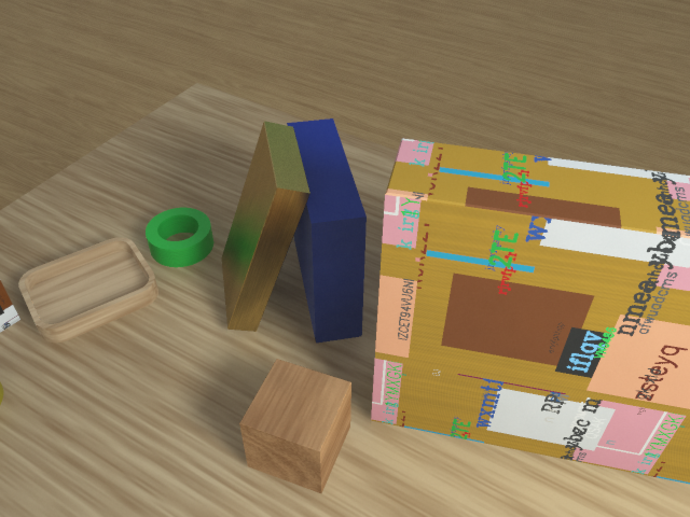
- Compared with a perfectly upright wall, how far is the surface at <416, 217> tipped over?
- 0°.
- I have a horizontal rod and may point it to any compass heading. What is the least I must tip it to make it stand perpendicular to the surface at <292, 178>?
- 70°.
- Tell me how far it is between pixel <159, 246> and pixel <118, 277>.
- 3.9cm.
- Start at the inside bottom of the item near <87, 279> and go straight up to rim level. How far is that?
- 1.1cm.
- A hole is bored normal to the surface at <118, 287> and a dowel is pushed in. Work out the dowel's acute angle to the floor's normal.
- 0°.
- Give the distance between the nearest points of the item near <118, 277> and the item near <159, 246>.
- 0.9cm.
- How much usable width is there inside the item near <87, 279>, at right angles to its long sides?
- 6.0cm.
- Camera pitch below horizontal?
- 44°.
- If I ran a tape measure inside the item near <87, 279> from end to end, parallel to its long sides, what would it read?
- 7.9cm.
